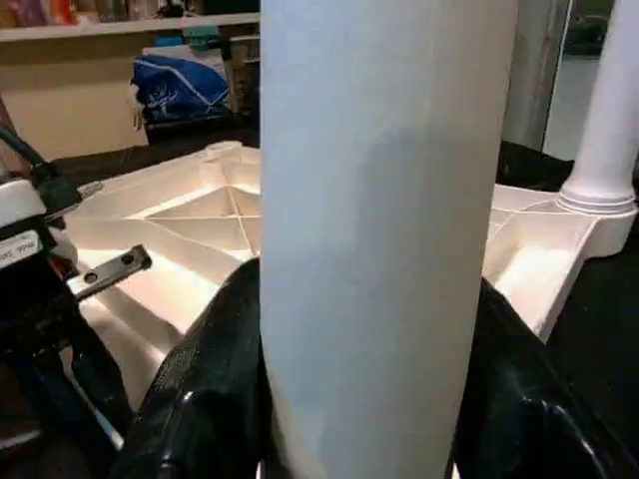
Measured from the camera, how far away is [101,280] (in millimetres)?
212

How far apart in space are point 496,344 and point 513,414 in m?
0.01

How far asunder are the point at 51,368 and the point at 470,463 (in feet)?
0.63

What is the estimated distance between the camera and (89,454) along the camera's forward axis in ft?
0.60

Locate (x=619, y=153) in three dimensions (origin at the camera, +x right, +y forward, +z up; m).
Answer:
(0.256, 0.335, 0.077)

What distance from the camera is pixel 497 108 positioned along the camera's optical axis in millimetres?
55

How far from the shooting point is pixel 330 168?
54mm

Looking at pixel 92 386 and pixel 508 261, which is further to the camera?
pixel 508 261

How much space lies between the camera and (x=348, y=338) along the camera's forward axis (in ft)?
0.20

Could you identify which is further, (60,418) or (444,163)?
(60,418)

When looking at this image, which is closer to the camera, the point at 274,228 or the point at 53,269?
the point at 274,228

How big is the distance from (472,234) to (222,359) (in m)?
0.04

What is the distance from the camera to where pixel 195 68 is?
108.1cm

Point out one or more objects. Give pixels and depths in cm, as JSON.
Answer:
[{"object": "blue bag", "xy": [185, 86], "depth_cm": 107.9}]

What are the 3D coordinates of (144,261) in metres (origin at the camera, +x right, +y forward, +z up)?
(-0.100, 0.224, -0.011)

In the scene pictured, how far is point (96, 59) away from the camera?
3.622 feet

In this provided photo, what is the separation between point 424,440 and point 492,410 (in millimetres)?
13

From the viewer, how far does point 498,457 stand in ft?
0.22
